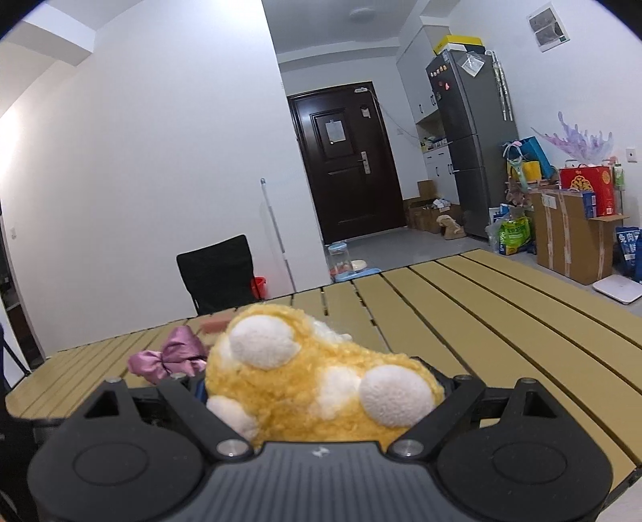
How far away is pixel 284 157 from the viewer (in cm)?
160.9

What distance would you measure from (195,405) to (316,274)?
174.6 cm

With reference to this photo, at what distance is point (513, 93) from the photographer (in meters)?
1.81

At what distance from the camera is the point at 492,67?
180.5cm

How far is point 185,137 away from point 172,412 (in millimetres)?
1922

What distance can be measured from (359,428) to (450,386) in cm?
3.5

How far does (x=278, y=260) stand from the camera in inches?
69.96

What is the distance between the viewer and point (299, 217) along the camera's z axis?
5.620ft

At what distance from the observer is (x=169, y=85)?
140.3 centimetres

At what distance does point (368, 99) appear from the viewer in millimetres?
3513

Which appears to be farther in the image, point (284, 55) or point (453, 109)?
point (284, 55)

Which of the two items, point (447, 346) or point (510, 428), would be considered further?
point (447, 346)

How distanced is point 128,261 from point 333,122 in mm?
3188

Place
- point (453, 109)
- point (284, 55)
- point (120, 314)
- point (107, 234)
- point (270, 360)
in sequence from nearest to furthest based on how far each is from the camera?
point (270, 360), point (107, 234), point (120, 314), point (453, 109), point (284, 55)

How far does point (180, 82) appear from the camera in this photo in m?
1.41

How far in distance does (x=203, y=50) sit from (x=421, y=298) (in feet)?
6.67

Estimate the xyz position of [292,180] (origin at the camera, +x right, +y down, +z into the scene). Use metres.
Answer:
(-0.173, -0.637, 1.650)

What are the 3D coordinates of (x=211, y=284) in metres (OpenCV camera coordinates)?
(-0.509, -0.026, 1.307)

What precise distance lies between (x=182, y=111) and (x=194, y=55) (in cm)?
42.9

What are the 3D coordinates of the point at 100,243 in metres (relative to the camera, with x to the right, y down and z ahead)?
(-1.560, -0.326, 1.663)

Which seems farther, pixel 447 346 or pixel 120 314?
pixel 120 314

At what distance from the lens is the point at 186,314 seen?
1.84m

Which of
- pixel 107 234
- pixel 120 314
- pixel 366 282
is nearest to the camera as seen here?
pixel 366 282
